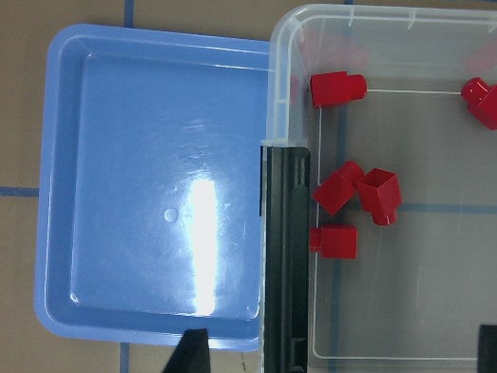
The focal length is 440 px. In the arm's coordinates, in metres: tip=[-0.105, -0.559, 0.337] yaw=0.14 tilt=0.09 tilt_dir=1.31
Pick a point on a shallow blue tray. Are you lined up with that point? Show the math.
Shallow blue tray: pixel (161, 186)
Going straight down, the gripper lands at: (310, 221)
Gap right in the picture ~ -0.165 m
Gap up in the picture ~ 0.043 m
Picture right, in the arm's axes = (cos(yaw), sin(yaw)) = (cos(0.14), sin(0.14)) = (0.990, 0.140)
Picture up, in the arm's axes = (-sin(yaw), cos(yaw)) = (-0.140, 0.990)
Move = gap right * picture right + gap up * picture up = -0.165 * (0.990, 0.140) + 0.043 * (-0.140, 0.990) = (-0.169, 0.019) m
New position = tip + move = (-0.105, -0.559) + (-0.169, 0.019) = (-0.274, -0.540) m
Length of the move = sqrt((-0.169)**2 + 0.019**2) = 0.170 m
Lined up (within 0.02 m)? 0.170 >= 0.02, so no
